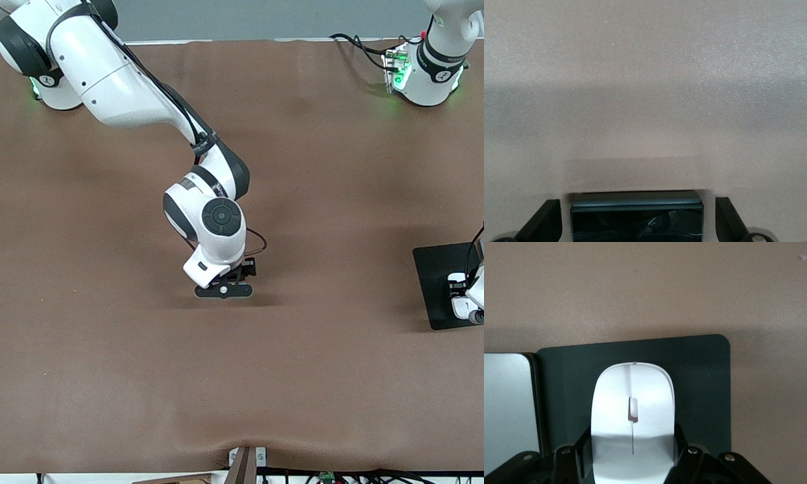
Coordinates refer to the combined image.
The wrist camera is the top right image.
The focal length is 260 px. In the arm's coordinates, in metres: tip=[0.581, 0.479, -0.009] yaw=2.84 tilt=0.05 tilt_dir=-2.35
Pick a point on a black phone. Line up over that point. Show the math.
Black phone: pixel (637, 228)
Going straight down, the gripper lands at: (638, 203)
Offset right in the picture: about 0.000 m
Offset up in the picture: about -0.003 m
Picture right, in the arm's axes = (cos(yaw), sin(yaw)) = (cos(2.84), sin(2.84)) = (-0.955, 0.297)
Picture up, in the arm's axes = (-sin(yaw), cos(yaw)) = (-0.297, -0.955)
Move = offset right * picture right + offset up * picture up = 0.000 * (-0.955, 0.297) + (-0.003) * (-0.297, -0.955) = (0.001, 0.003) m
New position = tip + move = (0.581, 0.479) + (0.001, 0.003) = (0.582, 0.482) m
Distance to move = sqrt(0.001^2 + 0.003^2) = 0.003 m
Already lined up (within 0.02 m)? 0.003 < 0.02, so yes
